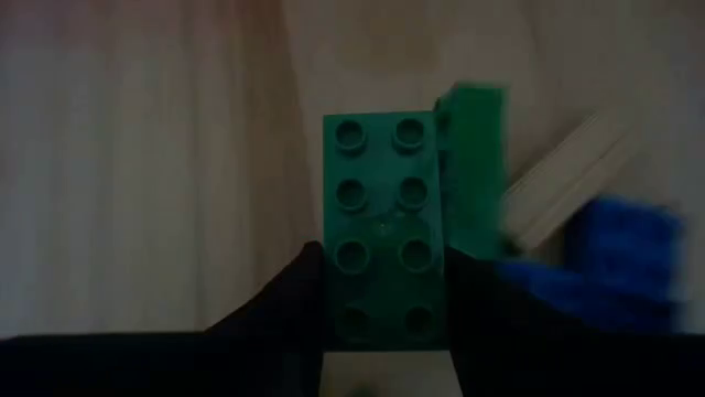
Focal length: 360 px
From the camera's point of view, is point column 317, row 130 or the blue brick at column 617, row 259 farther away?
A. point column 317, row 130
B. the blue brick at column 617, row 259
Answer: A
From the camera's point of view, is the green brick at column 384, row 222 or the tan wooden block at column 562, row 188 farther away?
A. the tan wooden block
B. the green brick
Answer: A
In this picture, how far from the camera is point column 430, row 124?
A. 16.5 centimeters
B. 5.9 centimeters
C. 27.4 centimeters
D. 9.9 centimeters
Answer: D
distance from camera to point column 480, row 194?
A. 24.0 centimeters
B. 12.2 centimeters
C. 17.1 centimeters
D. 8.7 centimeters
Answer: B
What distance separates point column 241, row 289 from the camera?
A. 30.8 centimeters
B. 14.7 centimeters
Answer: B
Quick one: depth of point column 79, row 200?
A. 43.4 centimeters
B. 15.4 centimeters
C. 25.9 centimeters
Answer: B
